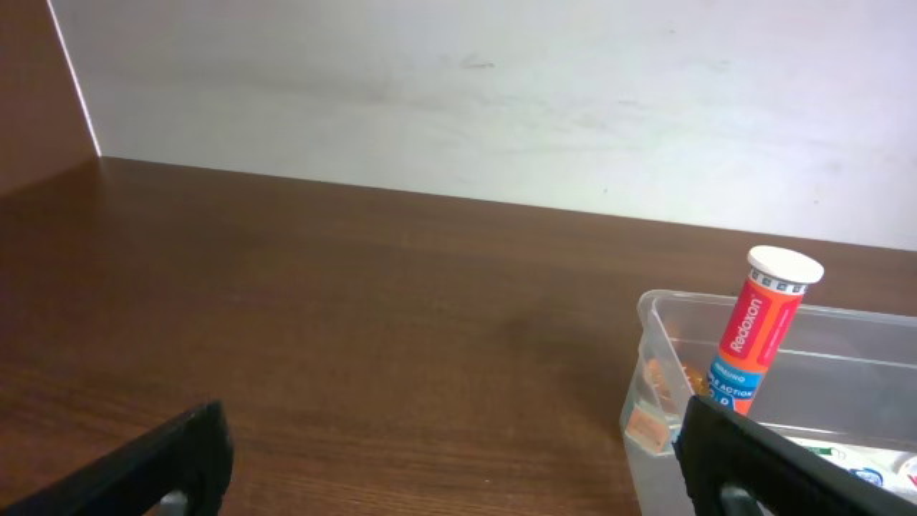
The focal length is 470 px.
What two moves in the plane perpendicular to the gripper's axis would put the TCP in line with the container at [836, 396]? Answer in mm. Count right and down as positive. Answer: (255, 148)
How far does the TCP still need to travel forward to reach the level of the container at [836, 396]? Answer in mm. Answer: 169
